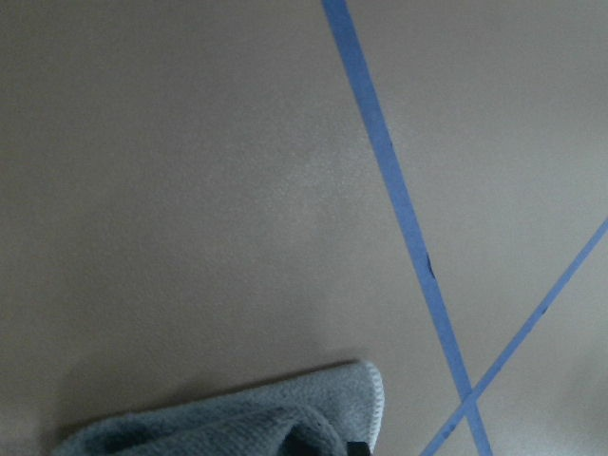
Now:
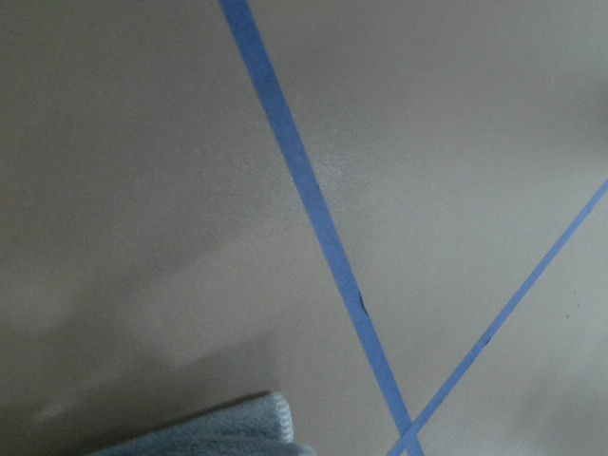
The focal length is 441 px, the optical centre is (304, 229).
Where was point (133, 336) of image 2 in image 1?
[222, 289]
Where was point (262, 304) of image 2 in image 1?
[338, 262]
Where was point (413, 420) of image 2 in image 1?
[473, 387]
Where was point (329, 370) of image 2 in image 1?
[397, 332]
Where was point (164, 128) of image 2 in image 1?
[252, 79]
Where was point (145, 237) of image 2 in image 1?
[234, 190]
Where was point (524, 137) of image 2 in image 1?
[585, 101]
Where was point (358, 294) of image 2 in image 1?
[426, 256]
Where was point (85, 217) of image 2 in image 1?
[179, 167]
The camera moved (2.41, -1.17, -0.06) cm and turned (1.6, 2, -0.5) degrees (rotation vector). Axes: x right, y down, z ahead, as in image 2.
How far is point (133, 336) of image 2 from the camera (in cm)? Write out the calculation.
Match in image 1: (222, 289)
Lens distortion: small
Corrected for the turn = (222, 289) rotated by (-1.6, -2, 0.5) degrees = (205, 301)
Shift in x = 205 - 133 = 72 px
Pixels from centre = 205 - 304 = -99 px
Depth = (focal length * move right - pixels from centre * move ahead) / shift = (441 * 2.41 - (-99) * (-0.06)) / 72 = (1062.81 - 5.94) / 72 = 1056.87 / 72 = 14.7 cm
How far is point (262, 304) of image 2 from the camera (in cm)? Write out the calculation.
Match in image 1: (338, 262)
Lens distortion: small
Corrected for the turn = (338, 262) rotated by (-1.6, -2, 0.5) degrees = (322, 275)
Shift in x = 322 - 262 = 60 px
Pixels from centre = 322 - 304 = 18 px
Depth = (focal length * move right - pixels from centre * move ahead) / shift = (441 * 2.41 - 18 * (-0.06)) / 60 = (1062.81 - (-1.08)) / 60 = 1063.89 / 60 = 17.7 cm
